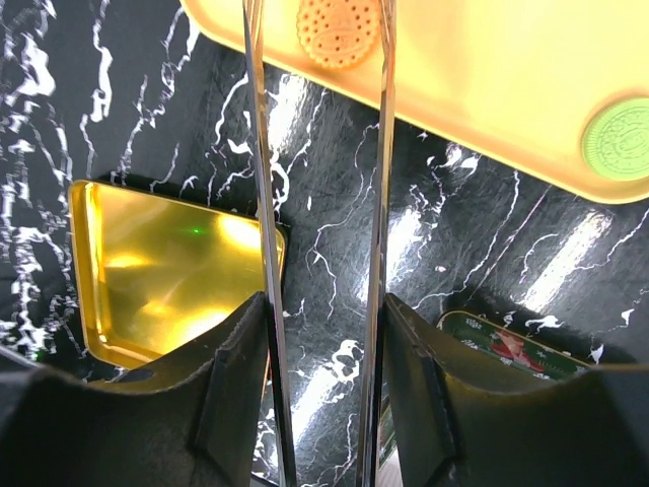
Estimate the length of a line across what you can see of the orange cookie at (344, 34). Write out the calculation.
True size ≈ 4.5 cm
Opposite edges: (298, 34), (376, 34)
Apparent size = 376 - 298 = 78 px
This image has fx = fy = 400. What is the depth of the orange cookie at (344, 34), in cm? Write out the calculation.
Distance = focal length × true size / apparent size = 400 × 4.5 / 78 = 23.1 cm
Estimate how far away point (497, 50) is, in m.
0.217
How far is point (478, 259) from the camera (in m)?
0.267
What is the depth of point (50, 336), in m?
0.389
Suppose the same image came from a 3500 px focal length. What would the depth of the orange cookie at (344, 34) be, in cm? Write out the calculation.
Distance = focal length × true size / apparent size = 3500 × 4.5 / 78 = 201.9 cm
